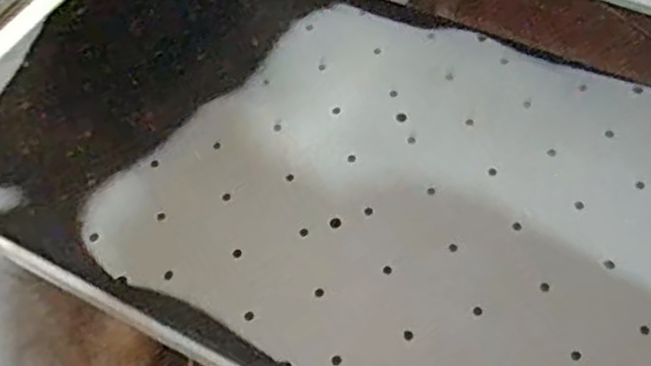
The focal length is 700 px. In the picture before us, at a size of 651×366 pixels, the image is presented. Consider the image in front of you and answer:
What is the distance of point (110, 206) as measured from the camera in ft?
2.619

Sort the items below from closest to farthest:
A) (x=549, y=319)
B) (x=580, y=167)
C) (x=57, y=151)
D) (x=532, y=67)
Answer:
(x=549, y=319) < (x=580, y=167) < (x=532, y=67) < (x=57, y=151)

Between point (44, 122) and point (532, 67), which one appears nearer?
point (532, 67)

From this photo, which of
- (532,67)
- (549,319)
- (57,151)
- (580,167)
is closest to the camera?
(549,319)

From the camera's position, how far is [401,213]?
2.435 ft

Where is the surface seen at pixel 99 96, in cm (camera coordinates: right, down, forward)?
(-27.5, -10.9, 91.9)

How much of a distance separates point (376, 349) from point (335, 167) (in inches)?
8.14

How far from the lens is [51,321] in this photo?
123.3 centimetres

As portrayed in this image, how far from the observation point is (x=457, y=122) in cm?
78.5

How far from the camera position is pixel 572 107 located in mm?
757

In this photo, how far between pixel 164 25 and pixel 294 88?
22.9 centimetres

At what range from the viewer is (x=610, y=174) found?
28.01 inches

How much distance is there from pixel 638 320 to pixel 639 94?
0.269m

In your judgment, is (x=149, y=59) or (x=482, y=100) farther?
(x=149, y=59)

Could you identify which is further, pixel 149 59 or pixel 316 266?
pixel 149 59

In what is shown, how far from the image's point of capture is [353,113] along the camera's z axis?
2.664 ft

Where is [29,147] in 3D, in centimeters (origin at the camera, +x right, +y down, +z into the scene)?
(-34.0, -4.4, 88.6)

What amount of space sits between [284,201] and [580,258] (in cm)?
31.6

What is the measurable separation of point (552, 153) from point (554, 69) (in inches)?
4.56

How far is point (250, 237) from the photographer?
0.760 m

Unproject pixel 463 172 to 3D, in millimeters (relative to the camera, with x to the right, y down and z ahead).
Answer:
(150, -11, 755)

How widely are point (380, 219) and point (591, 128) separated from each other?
0.254 m

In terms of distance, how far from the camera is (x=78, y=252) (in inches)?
31.07
